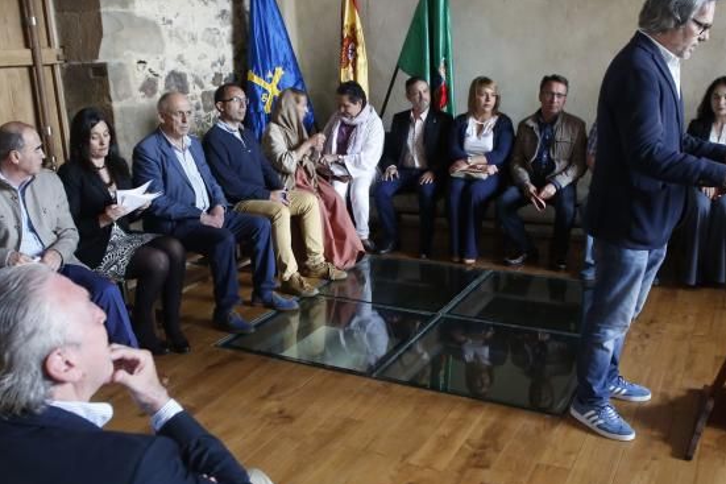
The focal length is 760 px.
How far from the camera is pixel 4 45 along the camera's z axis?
398 cm

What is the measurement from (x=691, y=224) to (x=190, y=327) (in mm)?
2658

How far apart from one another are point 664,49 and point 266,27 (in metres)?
3.26

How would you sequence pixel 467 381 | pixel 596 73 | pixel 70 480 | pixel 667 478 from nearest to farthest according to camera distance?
pixel 70 480 < pixel 667 478 < pixel 467 381 < pixel 596 73

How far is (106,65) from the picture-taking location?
13.6 feet

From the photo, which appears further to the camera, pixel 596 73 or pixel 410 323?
pixel 596 73

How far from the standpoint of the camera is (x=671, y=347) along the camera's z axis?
336 cm

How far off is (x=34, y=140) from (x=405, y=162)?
2.57 m

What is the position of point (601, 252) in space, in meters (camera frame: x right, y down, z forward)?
(0.79, 0.04, 2.55)

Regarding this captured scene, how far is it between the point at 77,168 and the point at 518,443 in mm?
2242

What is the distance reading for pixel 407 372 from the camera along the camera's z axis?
315 cm

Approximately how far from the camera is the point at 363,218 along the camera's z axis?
484cm

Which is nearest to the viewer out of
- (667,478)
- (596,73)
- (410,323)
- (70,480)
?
(70,480)

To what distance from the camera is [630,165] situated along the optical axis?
2.33 metres

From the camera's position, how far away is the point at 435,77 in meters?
5.14

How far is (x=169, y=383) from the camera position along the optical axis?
10.2 feet

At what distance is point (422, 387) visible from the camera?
3.01 m

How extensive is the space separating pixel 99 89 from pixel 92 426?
3448 millimetres

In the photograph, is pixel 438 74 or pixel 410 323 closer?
pixel 410 323

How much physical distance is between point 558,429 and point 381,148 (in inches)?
101

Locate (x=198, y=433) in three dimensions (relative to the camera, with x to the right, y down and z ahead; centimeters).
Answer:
(-29, 33, 131)

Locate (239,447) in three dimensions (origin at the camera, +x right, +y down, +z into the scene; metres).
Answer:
(-0.43, 0.71, 2.61)

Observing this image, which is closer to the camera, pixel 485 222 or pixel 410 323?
pixel 410 323
